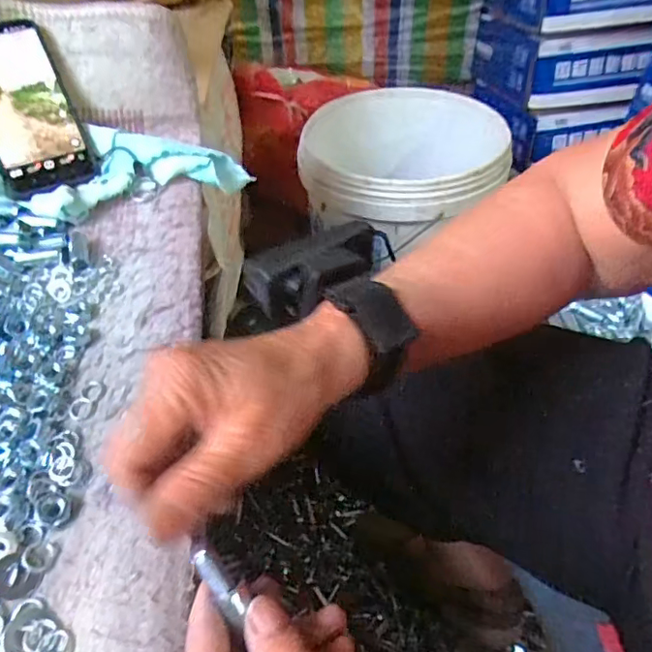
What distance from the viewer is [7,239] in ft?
1.289

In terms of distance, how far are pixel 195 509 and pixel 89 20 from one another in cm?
48.1

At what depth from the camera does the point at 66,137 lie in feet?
1.527

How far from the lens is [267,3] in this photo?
3.891 ft

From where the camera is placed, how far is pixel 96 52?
496 mm

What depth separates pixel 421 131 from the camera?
906mm

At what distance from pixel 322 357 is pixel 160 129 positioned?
1.235ft

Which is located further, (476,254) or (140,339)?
(140,339)

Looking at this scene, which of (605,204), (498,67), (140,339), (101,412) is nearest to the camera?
(605,204)

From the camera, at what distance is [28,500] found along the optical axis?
26.9 cm

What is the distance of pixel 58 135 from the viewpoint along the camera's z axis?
46.3 centimetres

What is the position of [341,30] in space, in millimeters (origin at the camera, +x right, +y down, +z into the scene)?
(33, -654, 1244)

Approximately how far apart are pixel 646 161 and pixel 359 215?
1.679 ft

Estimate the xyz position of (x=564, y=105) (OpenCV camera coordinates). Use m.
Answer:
(0.430, -0.398, 1.025)

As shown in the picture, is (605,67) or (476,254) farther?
(605,67)

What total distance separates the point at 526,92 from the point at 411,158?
0.282 m

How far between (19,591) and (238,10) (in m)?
1.181

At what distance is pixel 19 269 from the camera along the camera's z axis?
38.8cm

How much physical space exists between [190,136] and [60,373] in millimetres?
290

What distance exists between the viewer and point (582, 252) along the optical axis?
1.011ft

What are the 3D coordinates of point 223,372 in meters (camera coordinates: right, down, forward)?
(-0.041, 0.019, 0.213)

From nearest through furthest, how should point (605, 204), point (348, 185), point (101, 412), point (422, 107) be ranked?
point (605, 204) < point (101, 412) < point (348, 185) < point (422, 107)

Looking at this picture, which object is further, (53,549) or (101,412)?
(101,412)
